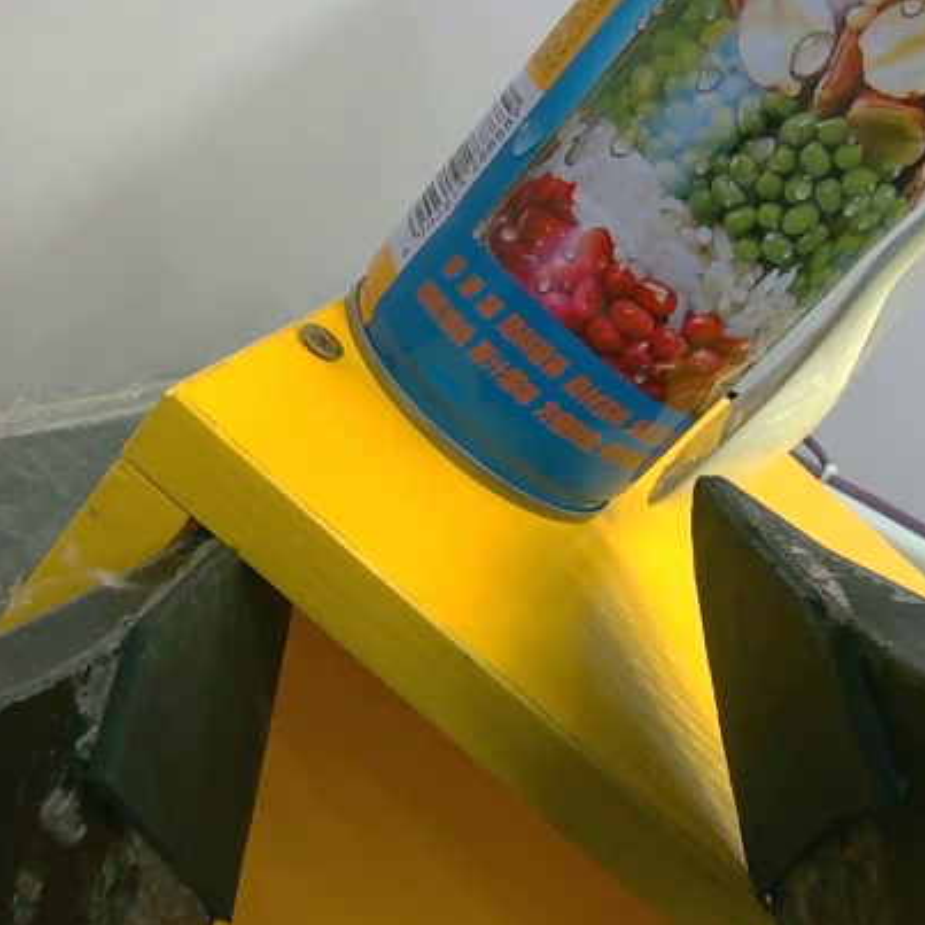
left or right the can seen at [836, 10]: right
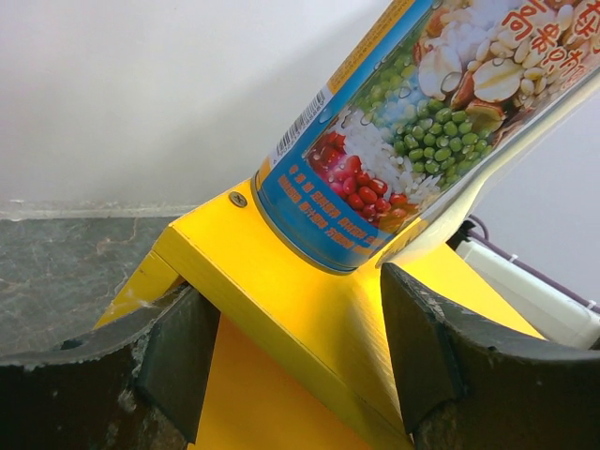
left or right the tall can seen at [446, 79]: right
